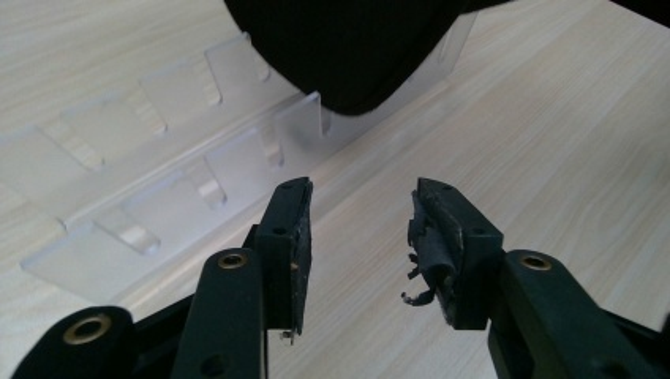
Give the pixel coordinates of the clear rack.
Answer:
(149, 190)

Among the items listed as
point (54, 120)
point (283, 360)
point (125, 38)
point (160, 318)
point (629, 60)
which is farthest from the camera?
point (629, 60)

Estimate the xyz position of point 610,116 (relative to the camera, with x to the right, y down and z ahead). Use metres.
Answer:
(0.232, -0.061, 0.284)

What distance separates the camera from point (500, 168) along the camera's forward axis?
0.247 metres

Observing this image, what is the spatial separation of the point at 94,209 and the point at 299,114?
14.0 centimetres

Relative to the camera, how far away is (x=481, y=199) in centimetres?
23.1

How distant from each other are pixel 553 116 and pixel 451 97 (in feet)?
0.281

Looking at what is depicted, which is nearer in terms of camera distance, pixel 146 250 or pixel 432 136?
pixel 146 250

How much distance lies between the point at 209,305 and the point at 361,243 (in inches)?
6.09

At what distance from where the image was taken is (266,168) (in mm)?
192

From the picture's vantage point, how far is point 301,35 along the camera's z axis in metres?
0.180

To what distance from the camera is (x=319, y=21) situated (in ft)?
0.556

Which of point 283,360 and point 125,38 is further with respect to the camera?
point 125,38

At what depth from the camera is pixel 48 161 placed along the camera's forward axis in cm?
16.9

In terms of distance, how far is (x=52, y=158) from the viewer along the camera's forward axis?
0.170m

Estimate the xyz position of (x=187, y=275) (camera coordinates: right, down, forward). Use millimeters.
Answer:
(-82, 49, 192)

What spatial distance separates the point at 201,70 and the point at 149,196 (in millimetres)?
89

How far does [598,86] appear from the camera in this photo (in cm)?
30.5
